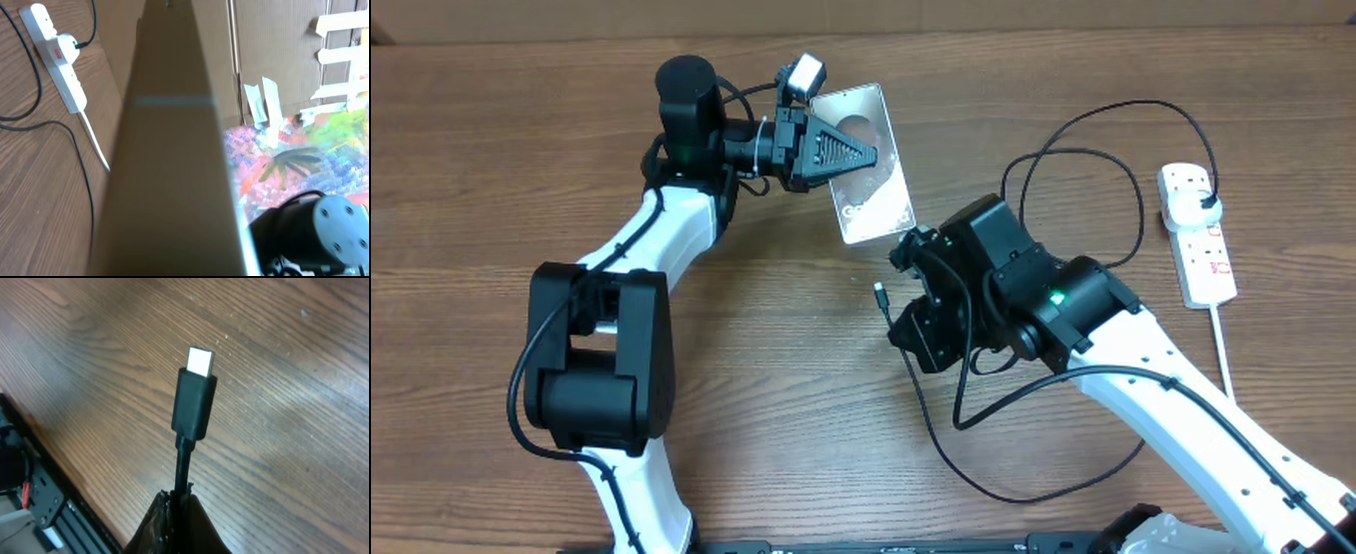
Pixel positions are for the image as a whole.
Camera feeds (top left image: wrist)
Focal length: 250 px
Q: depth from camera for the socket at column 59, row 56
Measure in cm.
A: 43.1
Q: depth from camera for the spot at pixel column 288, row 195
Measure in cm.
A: 129.4
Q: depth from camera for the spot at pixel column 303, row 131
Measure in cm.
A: 109.3
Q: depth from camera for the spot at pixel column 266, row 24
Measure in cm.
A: 84.3
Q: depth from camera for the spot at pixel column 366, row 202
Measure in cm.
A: 137.1
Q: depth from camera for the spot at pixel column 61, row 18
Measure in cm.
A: 55.5
